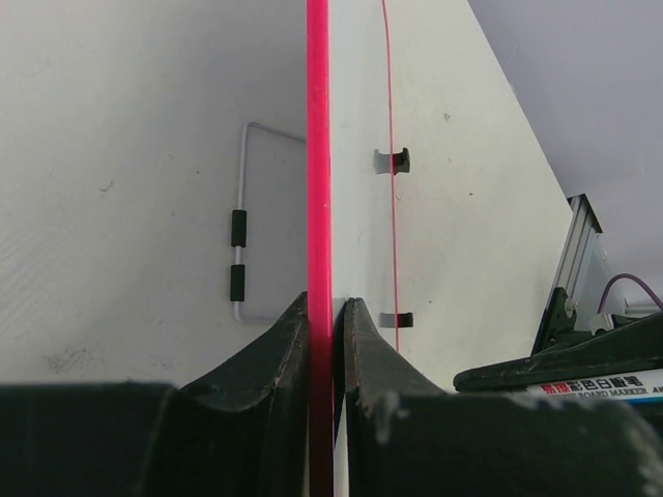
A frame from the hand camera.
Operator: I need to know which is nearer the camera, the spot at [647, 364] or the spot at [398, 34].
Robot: the spot at [647, 364]
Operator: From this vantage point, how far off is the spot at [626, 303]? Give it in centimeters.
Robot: around 84.8cm
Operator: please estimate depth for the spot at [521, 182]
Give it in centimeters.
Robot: around 62.9cm
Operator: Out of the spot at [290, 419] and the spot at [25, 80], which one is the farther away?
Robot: the spot at [25, 80]
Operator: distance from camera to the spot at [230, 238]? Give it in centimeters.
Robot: around 32.6cm
